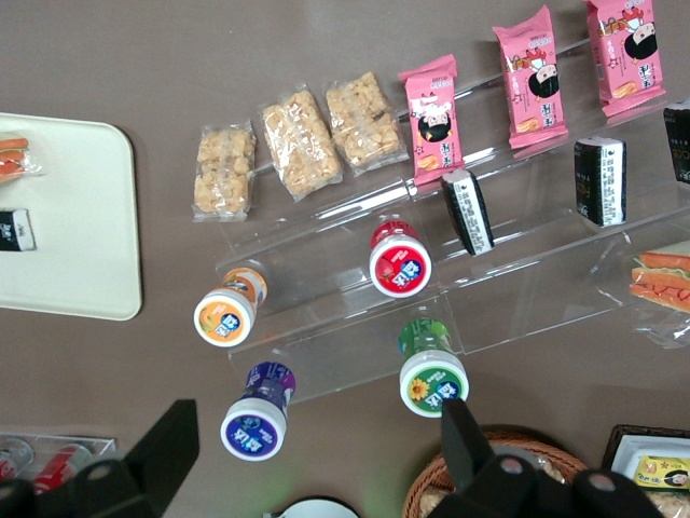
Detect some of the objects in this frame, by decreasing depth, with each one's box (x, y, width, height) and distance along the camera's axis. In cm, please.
1. clear acrylic display stand: [0, 433, 116, 47]; 65.6 cm
2. brown wicker basket: [402, 431, 184, 87]; 60.2 cm
3. white tray: [0, 113, 141, 208]; 56.3 cm
4. clear acrylic display stand: [218, 41, 472, 359]; 53.0 cm
5. small black box: [0, 209, 36, 42]; 52.7 cm
6. packaged sandwich: [0, 133, 42, 50]; 51.8 cm
7. packaged sandwich: [192, 121, 64, 101]; 47.6 cm
8. packaged sandwich: [262, 85, 81, 116]; 46.6 cm
9. packaged sandwich: [326, 71, 83, 105]; 45.1 cm
10. pink snack package: [399, 55, 65, 131]; 41.8 cm
11. pink snack package: [493, 5, 75, 144]; 40.2 cm
12. pink snack package: [583, 0, 82, 117]; 39.5 cm
13. small black box: [442, 169, 52, 87]; 37.0 cm
14. small black box: [575, 137, 51, 90]; 35.6 cm
15. packaged sandwich: [630, 241, 60, 72]; 35.0 cm

